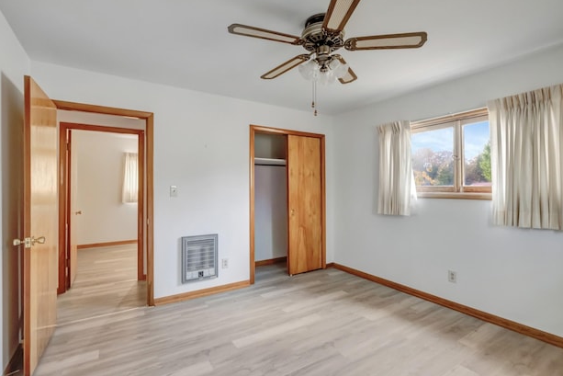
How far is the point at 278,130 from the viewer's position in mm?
3895

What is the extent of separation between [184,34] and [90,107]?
1.37 m

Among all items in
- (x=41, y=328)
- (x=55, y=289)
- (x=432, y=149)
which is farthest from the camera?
(x=432, y=149)

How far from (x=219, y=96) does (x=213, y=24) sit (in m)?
1.55

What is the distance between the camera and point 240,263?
3579mm

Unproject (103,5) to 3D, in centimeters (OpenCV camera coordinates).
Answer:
(-111, -114, 173)

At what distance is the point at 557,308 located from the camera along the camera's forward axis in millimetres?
2209

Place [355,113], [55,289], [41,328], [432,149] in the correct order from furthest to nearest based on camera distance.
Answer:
1. [355,113]
2. [432,149]
3. [55,289]
4. [41,328]

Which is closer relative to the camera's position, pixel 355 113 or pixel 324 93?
pixel 324 93

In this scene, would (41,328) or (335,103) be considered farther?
(335,103)

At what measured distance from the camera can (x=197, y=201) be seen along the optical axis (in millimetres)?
3285

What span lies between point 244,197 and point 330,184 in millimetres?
1513

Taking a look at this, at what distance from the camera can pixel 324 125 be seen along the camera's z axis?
438 centimetres

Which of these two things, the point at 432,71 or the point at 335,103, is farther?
the point at 335,103

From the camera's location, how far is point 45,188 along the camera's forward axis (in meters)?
2.15

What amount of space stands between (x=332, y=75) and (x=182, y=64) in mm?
1533

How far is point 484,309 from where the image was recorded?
2647mm

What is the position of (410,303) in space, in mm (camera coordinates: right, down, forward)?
(1425, 1281, 3024)

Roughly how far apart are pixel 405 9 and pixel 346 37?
0.44m

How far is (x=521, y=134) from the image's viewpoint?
237 centimetres

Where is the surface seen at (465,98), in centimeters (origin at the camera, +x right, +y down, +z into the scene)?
(187, -91, 280)

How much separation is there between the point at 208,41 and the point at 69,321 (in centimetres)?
288

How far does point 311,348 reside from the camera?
86.1 inches
